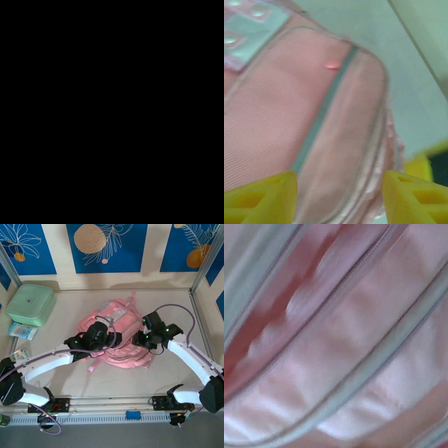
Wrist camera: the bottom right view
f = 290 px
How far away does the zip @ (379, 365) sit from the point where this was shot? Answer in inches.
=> 5.4 inches
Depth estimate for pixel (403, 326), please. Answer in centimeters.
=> 13.1 centimeters
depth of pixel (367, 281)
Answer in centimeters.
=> 13.0 centimeters
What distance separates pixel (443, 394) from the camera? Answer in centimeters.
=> 14.6 centimeters
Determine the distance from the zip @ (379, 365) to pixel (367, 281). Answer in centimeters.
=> 3.8 centimeters
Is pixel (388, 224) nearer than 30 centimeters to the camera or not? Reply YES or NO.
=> YES
